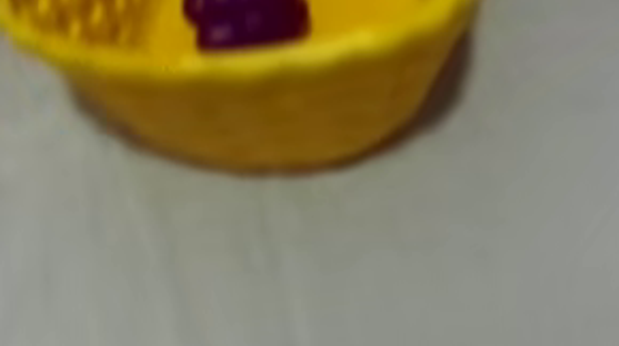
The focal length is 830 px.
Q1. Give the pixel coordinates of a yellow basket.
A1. (124, 63)

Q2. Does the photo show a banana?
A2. no

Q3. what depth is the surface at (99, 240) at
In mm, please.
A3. 349 mm

